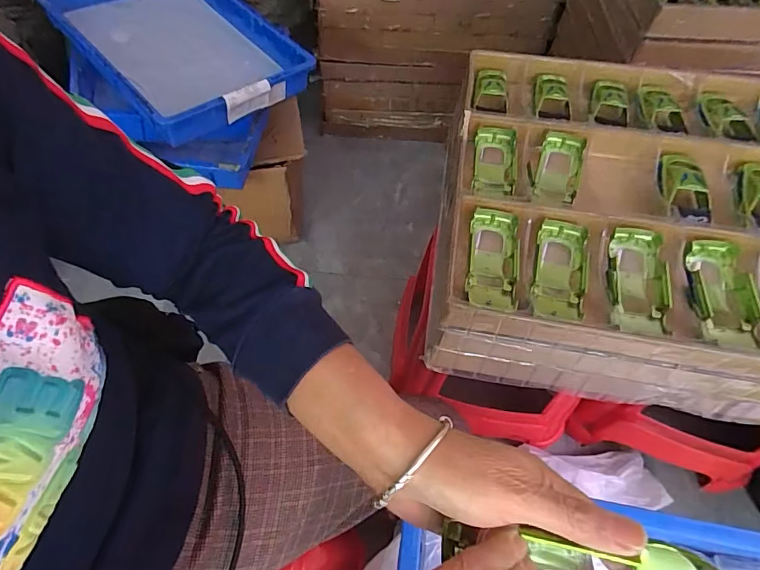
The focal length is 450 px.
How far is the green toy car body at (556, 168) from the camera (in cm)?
58.5
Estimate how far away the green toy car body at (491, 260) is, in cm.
50.8
